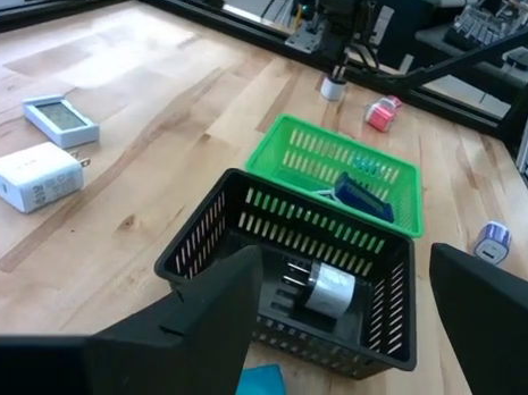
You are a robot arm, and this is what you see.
Prompt: How far left/right must the TCP travel to sit in line with the white charger at 34,175, in cm? No need to be exact. Leave out the unit. Count right as positive.
Response: -20

Prompt: How far is the white charger at 34,175 beyond where the jaws currently end, along the gripper axis, in cm? No need to be exact. Leave out the unit.
Response: 14

